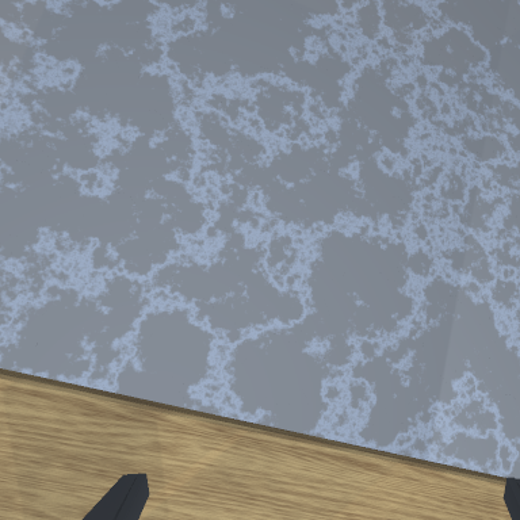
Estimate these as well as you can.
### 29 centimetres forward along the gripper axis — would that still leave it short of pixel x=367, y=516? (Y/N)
N

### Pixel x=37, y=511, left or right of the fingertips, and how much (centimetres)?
15.4 centimetres left.

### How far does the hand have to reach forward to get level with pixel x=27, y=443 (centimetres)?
Roughly 9.9 centimetres ahead of the tips.

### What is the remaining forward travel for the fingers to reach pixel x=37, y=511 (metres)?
0.083 metres along the approach axis.

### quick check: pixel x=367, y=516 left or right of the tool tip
Easy: right.

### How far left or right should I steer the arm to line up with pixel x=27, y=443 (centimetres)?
Roughly 16.1 centimetres left for pixel x=27, y=443.

